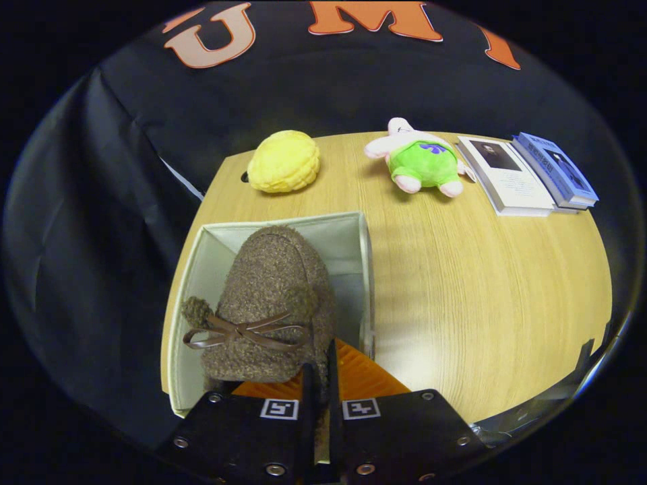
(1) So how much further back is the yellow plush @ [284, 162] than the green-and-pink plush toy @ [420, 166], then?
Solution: 7.0 cm
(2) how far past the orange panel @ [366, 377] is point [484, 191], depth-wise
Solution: 28.0 cm
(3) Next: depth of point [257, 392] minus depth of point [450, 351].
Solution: -17.0 cm
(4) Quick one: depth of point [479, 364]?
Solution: 21.7 cm
